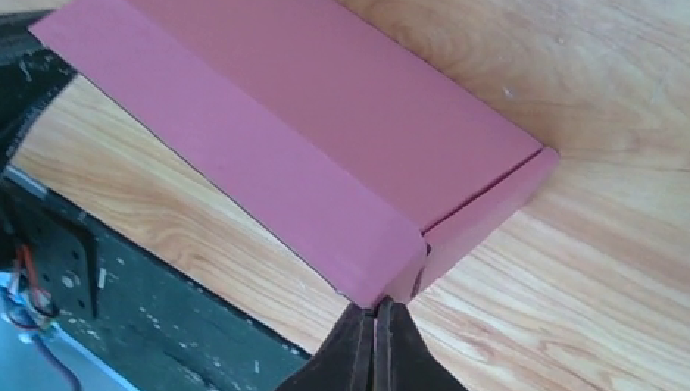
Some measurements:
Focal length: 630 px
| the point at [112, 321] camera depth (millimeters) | 422 |
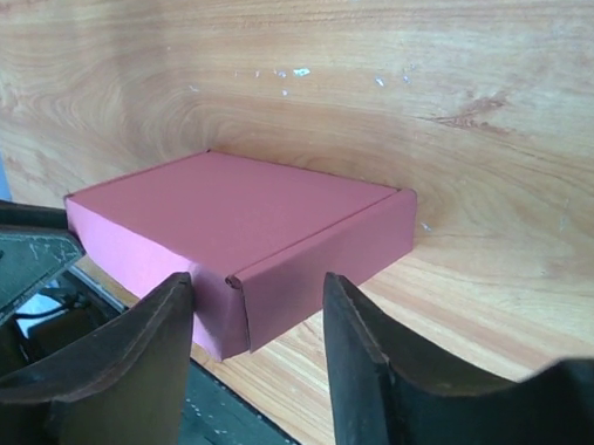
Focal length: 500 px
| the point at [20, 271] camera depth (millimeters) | 217 |
